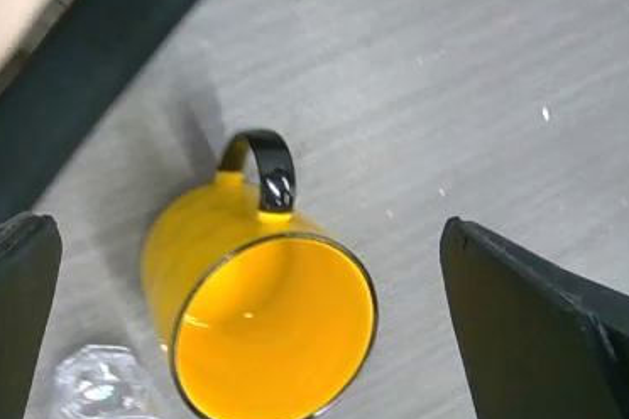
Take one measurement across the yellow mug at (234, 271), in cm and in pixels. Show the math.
Actual size ≈ 11.4 cm
Edge pixels: (184, 192), (322, 409)
Apparent size = √((322 - 184)² + (409 - 192)²) = 257 px
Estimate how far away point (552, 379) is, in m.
0.09
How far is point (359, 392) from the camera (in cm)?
39.4
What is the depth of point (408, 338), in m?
0.40
